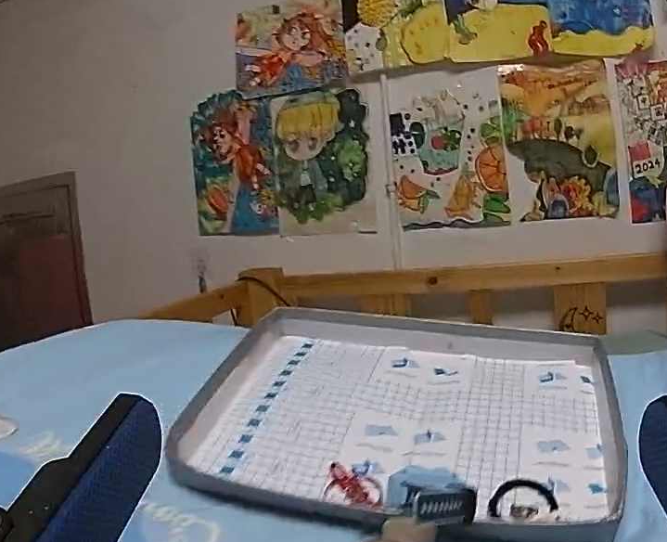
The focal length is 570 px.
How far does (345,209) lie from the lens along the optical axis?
4.601 feet

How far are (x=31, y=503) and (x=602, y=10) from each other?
139.6 cm

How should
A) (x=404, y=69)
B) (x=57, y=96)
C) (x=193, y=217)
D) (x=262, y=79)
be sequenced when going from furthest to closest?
(x=57, y=96) → (x=193, y=217) → (x=262, y=79) → (x=404, y=69)

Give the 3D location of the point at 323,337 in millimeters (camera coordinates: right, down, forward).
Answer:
(-12, 73, 627)

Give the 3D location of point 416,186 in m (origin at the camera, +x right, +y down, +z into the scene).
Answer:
(0.197, -0.200, 1.335)

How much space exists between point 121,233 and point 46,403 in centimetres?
122.7

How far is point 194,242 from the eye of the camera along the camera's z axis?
5.133 feet

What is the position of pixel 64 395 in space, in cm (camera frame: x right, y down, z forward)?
(-27.5, 12.8, 52.7)

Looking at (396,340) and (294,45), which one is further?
(294,45)

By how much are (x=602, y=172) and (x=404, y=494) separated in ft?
3.496

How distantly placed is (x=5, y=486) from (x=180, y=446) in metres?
0.155

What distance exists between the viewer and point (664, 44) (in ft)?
3.560

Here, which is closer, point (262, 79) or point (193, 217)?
point (262, 79)

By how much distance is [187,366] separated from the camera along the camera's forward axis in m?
0.576

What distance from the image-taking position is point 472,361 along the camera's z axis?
0.566 metres

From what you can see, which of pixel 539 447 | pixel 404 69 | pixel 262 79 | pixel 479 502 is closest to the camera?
pixel 479 502

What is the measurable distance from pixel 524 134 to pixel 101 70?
1271 mm

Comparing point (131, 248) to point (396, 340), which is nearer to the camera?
point (396, 340)

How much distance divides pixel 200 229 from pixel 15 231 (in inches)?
33.19

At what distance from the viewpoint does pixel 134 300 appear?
1.675 metres

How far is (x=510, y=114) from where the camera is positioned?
123.6 cm

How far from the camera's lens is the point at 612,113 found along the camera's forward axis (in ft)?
3.791

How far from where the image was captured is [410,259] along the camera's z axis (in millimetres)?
1365
